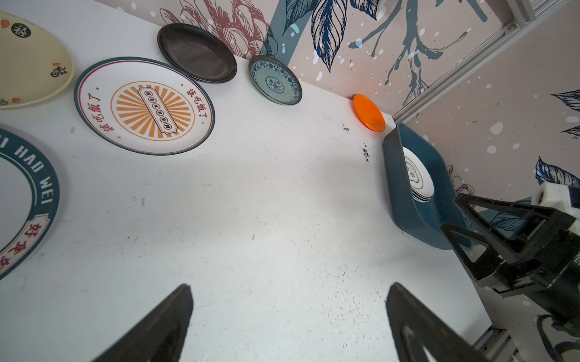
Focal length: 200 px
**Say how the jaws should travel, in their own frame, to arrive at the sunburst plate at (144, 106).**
Move the gripper 22.3cm to the left, 3.7cm up and 27.4cm forward.

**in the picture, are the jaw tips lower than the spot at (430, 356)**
Nope.

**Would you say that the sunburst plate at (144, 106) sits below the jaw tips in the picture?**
Nope.

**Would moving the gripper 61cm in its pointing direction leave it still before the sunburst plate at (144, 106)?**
Nope

